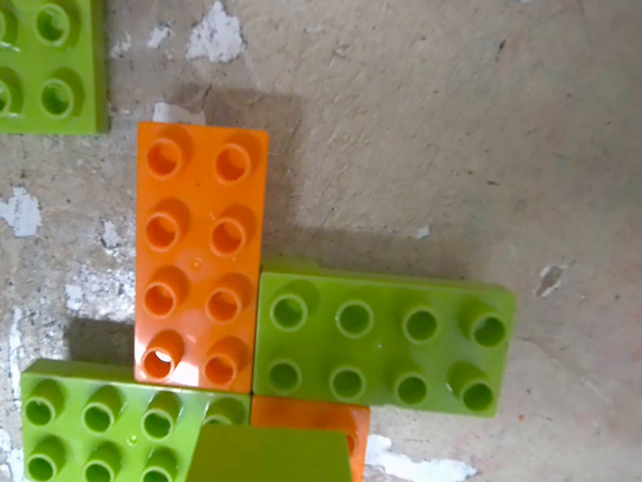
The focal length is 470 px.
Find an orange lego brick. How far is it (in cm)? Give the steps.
Location: (200, 165)
Endpoints: (187, 386), (204, 126)
Size in the image = sqrt((204 - 187)**2 + (386 - 126)**2) = 261 px
True size ~ 6.3 cm
Depth = focal length * true size / size in the image = 470 * 6.3 / 261 = 11.3 cm
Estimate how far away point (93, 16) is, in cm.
11.7
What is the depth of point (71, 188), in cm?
13.6
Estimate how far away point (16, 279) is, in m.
0.143
